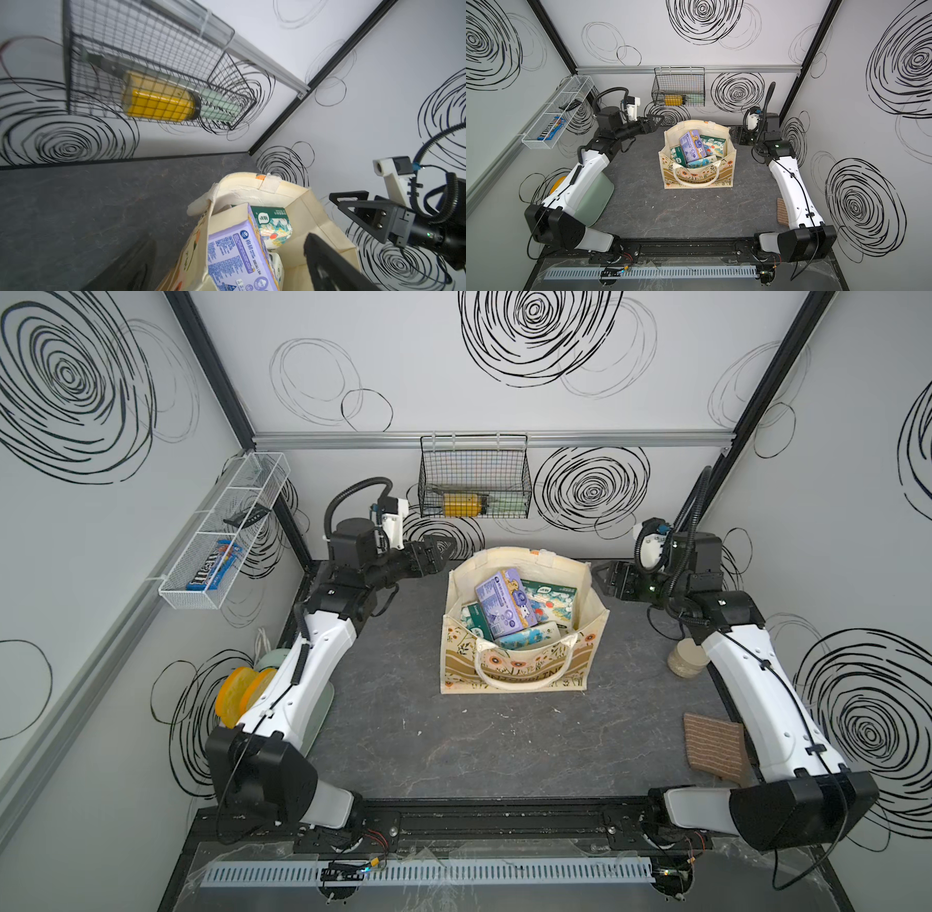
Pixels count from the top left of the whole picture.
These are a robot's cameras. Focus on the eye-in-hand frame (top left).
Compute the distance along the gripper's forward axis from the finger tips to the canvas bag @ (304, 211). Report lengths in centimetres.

19.6

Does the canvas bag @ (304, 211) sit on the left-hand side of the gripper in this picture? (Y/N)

N.

